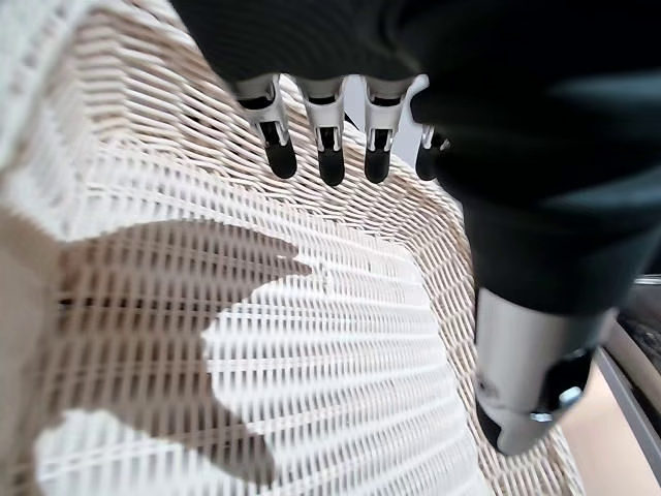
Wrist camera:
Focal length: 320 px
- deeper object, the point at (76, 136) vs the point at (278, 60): The point at (76, 136)
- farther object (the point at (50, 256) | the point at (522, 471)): The point at (522, 471)
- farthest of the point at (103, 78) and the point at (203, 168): The point at (203, 168)
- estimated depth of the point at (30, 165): 10.7 centimetres
